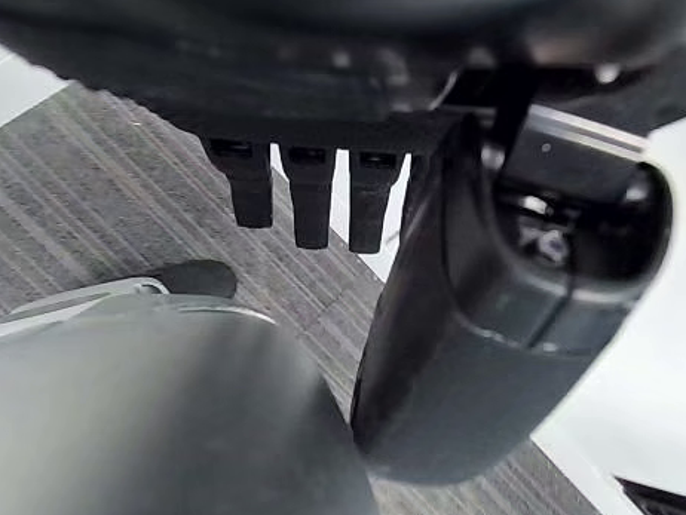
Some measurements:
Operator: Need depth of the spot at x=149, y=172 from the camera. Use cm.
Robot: Approx. 68.7 centimetres.
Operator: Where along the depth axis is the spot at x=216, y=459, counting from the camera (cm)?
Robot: Approx. 7.6 centimetres.
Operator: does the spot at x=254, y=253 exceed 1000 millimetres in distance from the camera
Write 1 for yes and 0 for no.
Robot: 0
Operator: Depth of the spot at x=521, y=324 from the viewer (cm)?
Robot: Approx. 5.3 centimetres.
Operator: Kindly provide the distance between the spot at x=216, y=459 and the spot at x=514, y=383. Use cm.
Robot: Approx. 5.0 centimetres.
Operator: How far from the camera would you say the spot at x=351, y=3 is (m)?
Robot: Approx. 0.047 metres.
